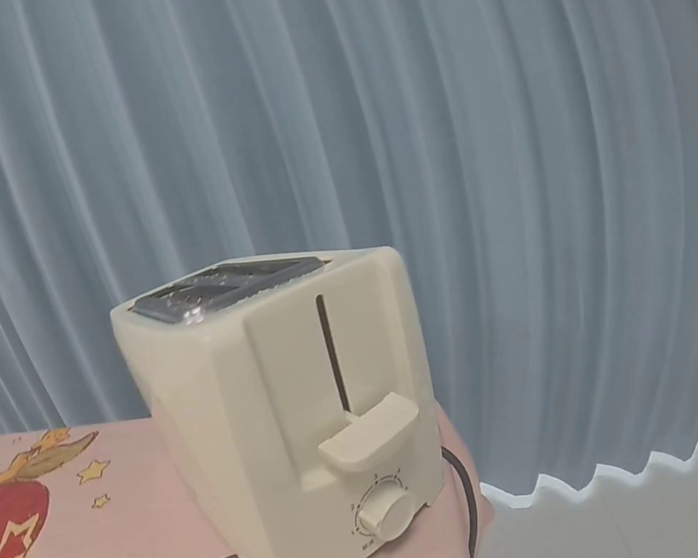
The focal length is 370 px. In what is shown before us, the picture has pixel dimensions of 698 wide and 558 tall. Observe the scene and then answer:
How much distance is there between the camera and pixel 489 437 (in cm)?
98.2

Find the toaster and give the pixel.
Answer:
(281,399)

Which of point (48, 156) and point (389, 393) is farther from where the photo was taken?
point (48, 156)

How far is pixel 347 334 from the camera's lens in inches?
6.34

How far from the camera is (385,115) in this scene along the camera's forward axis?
0.770 meters

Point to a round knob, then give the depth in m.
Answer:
(385,511), 0.158 m

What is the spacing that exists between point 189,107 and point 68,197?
1.475 ft

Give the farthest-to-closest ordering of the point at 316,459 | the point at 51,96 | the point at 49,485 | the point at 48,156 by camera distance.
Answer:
1. the point at 48,156
2. the point at 51,96
3. the point at 49,485
4. the point at 316,459

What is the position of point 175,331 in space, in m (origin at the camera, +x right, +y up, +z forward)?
(-0.070, -0.019, 0.140)

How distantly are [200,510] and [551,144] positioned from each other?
34.42 inches

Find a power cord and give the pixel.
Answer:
(471, 505)

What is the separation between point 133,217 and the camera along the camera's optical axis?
0.809 meters

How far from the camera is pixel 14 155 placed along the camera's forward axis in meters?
0.762

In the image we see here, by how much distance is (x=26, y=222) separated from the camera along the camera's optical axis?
0.792m

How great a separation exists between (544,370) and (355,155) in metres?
0.677

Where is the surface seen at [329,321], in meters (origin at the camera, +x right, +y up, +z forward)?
(-0.008, -0.017, 0.155)

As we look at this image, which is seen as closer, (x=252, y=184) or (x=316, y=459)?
(x=316, y=459)

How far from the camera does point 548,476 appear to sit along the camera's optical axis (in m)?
1.038

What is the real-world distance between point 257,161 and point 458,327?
1.878ft

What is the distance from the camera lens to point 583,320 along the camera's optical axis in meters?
0.878
